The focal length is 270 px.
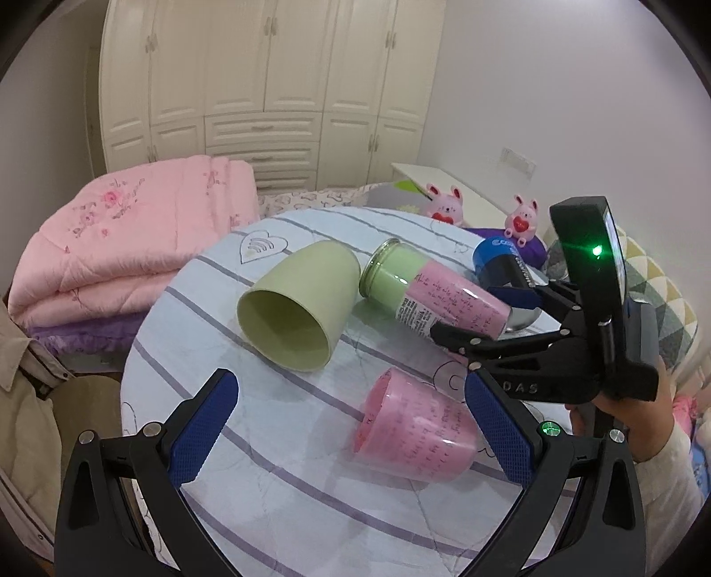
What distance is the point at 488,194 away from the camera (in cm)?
133.5

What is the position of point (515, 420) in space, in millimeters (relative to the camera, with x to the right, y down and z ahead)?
(53, 42, 70)

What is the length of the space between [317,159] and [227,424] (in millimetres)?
1897

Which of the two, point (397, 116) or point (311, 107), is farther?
point (397, 116)

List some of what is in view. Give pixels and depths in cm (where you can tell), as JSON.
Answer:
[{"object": "white wardrobe", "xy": [267, 89], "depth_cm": 131.0}, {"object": "plain green cup", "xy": [298, 306]}, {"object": "folded pink quilt", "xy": [120, 258], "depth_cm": 51.0}, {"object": "round table", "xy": [285, 488], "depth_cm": 13.7}]

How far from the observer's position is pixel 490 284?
0.280m

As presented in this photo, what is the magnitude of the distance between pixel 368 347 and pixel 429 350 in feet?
0.188

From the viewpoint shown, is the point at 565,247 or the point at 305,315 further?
the point at 305,315

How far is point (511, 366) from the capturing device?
132mm

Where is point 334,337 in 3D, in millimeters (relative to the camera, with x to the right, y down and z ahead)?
(-11, 31, 186)

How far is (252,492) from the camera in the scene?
131mm

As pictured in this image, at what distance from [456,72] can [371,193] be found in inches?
44.69

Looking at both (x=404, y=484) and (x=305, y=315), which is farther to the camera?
(x=305, y=315)

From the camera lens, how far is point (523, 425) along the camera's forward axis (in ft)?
0.218

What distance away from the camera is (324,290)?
19.0cm

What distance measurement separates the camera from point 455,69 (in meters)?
1.269

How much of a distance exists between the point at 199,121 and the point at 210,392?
188.2 centimetres

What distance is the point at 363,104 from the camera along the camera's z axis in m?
1.556
